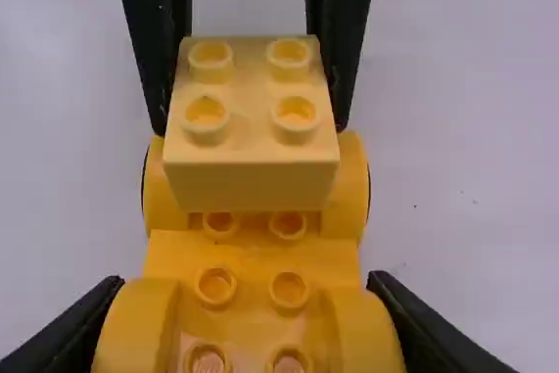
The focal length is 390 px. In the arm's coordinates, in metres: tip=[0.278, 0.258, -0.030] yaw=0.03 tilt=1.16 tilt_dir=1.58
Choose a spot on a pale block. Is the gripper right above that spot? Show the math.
Pale block: pixel (251, 103)
Where the gripper would land: (249, 296)
Offset right in the picture ≈ -0.002 m
Offset up in the picture ≈ 0.023 m
Picture right, in the arm's axes = (cos(yaw), sin(yaw)) = (cos(0.03), sin(0.03)) = (1.000, 0.030)
Picture up, in the arm's axes = (-sin(yaw), cos(yaw)) = (-0.030, 1.000)
Move = offset right × picture right + offset up × picture up = -0.002 × (1.000, 0.030) + 0.023 × (-0.030, 1.000) = (-0.003, 0.023) m
Target = tip + move = (0.278, 0.258) + (-0.003, 0.023) = (0.275, 0.281) m
Distance to move = √((-0.003)² + 0.023²) = 0.023 m
Lined up (within 0.02 m)? 0.023 ≥ 0.02, so no
